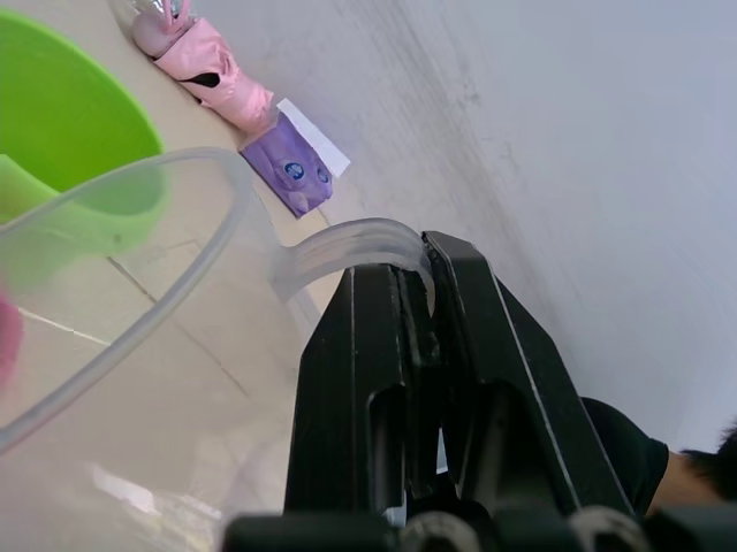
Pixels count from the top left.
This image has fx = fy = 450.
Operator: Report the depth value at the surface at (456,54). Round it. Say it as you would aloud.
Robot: Sixty-five centimetres.
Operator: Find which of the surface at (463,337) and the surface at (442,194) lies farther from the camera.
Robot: The surface at (442,194).
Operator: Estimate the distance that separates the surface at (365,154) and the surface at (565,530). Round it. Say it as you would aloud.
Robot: Seventy-one centimetres.
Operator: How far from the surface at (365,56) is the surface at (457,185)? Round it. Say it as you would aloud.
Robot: Twenty-five centimetres.
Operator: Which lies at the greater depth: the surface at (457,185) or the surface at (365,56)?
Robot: The surface at (457,185).
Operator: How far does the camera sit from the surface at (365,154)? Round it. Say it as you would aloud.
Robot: Seventy-three centimetres.
